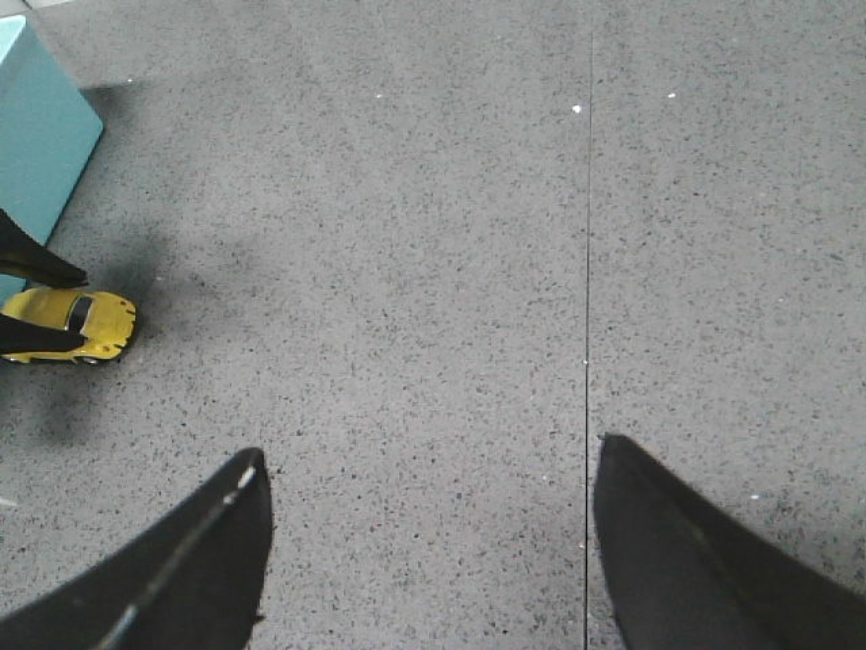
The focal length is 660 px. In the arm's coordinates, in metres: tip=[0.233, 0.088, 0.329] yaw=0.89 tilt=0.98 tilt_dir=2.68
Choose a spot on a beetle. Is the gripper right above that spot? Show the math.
Beetle: at (66, 327)
Spot straight below the gripper: (606, 649)
Gap right in the picture ≈ -0.289 m
Gap up in the picture ≈ 0.184 m
Picture right, in the arm's axes = (cos(yaw), sin(yaw)) = (cos(0.89), sin(0.89)) = (0.629, 0.777)
Picture up, in the arm's axes = (-sin(yaw), cos(yaw)) = (-0.777, 0.629)
Move = gap right × picture right + gap up × picture up = -0.289 × (0.629, 0.777) + 0.184 × (-0.777, 0.629) = (-0.325, -0.109) m
New position = tip + move = (0.233, 0.088) + (-0.325, -0.109) = (-0.092, -0.021) m
Length of the move = √((-0.325)² + (-0.109)²) = 0.343 m
Lined up (within 0.02 m)? 0.343 ≥ 0.02, so no
